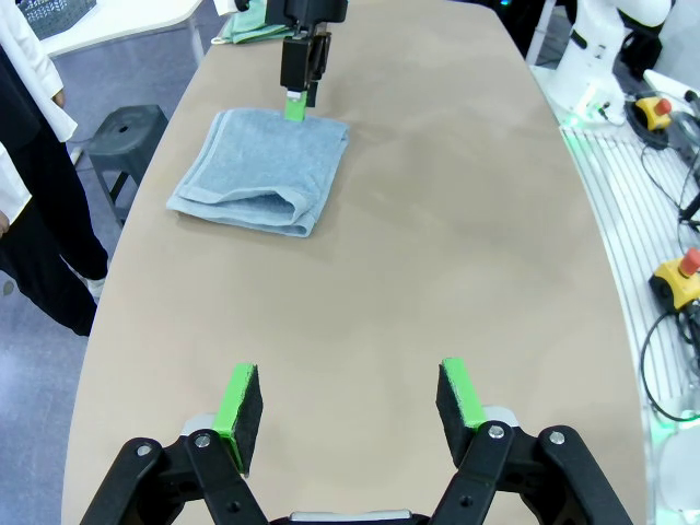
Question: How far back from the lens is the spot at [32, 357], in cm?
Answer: 122.2 cm

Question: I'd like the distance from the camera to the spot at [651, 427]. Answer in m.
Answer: 0.436 m

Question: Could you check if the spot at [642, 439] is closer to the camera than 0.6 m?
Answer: yes

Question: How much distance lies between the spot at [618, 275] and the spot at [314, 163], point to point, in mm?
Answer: 530 mm

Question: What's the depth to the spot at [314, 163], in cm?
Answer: 48.2 cm

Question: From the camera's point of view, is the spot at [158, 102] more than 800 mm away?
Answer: yes

